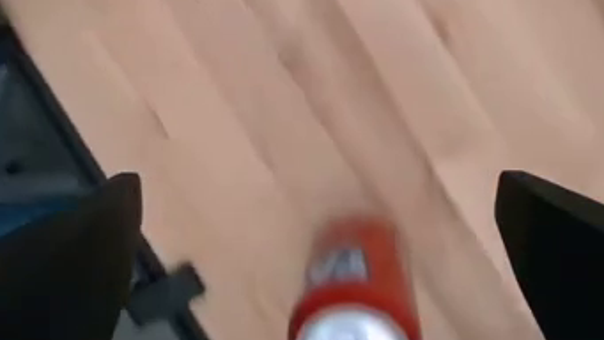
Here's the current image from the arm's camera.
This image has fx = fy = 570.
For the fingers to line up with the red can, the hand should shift 2.7 cm right.
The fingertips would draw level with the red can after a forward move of 11.2 cm.
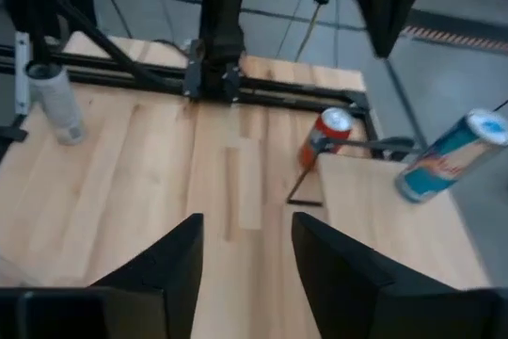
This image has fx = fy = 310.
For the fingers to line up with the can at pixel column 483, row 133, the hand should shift 26.9 cm right.
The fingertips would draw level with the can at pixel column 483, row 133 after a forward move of 22.4 cm.
